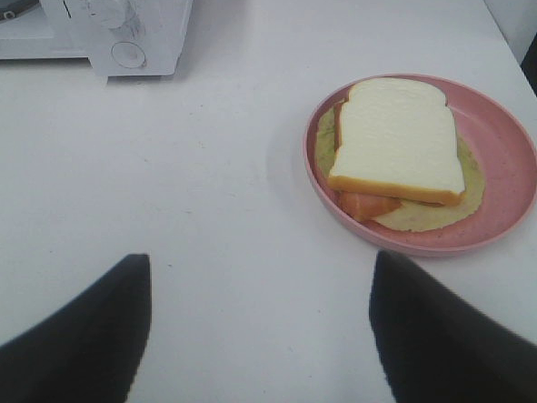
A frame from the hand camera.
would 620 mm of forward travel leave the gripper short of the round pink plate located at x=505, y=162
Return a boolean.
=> false
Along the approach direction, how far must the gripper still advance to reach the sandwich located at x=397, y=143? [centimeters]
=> 27 cm
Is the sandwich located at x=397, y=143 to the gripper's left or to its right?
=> right
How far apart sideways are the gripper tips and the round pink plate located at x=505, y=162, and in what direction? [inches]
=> 9 in right
